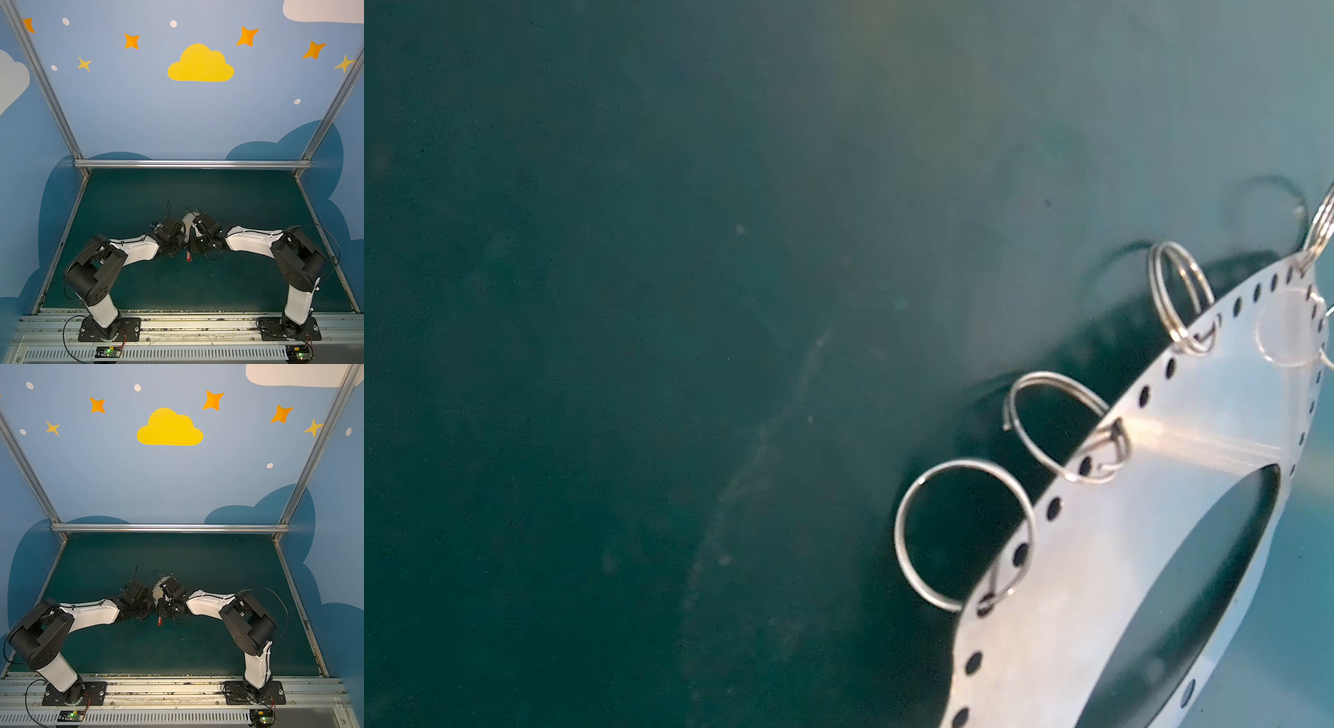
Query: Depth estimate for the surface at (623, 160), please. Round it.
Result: roughly 7 cm
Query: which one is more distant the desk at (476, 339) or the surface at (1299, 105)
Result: the surface at (1299, 105)
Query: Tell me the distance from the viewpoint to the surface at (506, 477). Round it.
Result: roughly 7 cm
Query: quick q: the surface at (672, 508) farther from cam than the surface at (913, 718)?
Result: nope
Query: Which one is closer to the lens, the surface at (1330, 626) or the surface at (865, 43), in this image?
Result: the surface at (865, 43)
